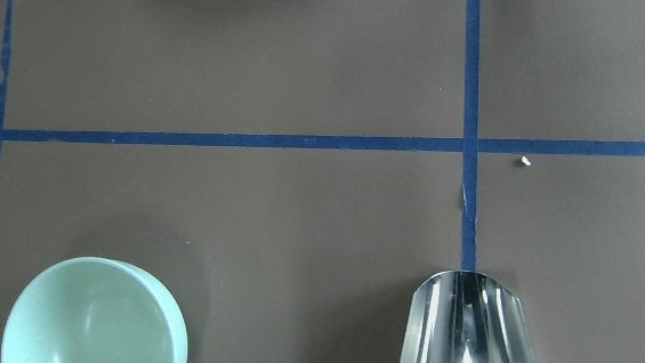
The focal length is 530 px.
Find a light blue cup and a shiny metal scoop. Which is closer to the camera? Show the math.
Light blue cup: at (95, 337), depth ≈ 40.8 cm
Shiny metal scoop: at (468, 360), depth ≈ 34.6 cm
Depths: 34.6 < 40.8
Answer: shiny metal scoop
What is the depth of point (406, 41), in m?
0.399
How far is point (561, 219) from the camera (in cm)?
36.7
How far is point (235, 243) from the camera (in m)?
0.407
